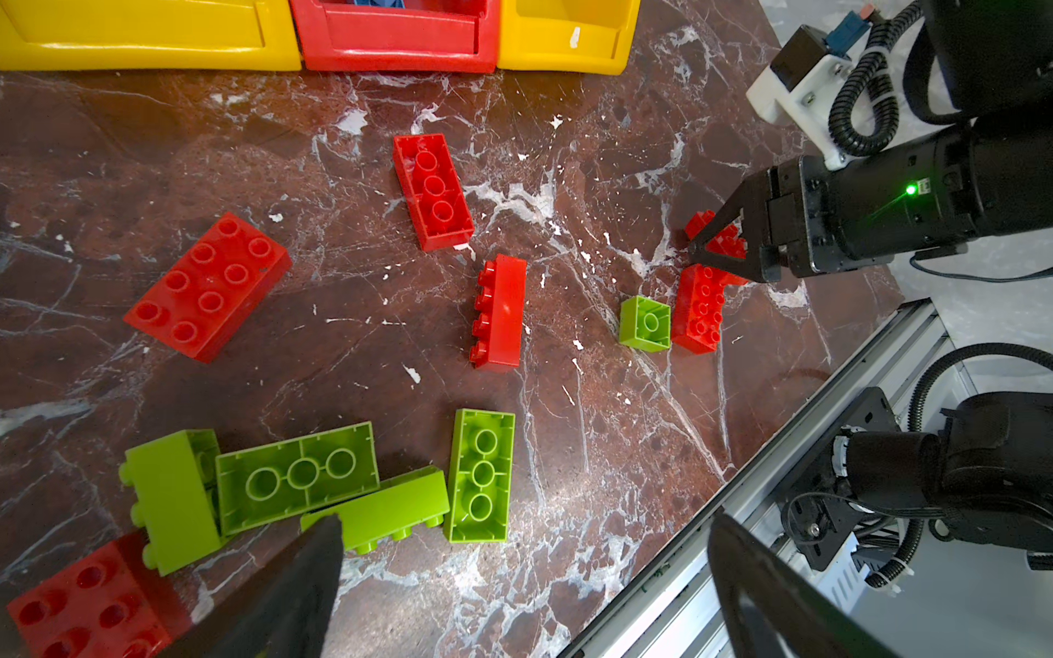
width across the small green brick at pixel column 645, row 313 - 4.0 centimetres
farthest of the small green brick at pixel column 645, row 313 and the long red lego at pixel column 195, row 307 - the small green brick
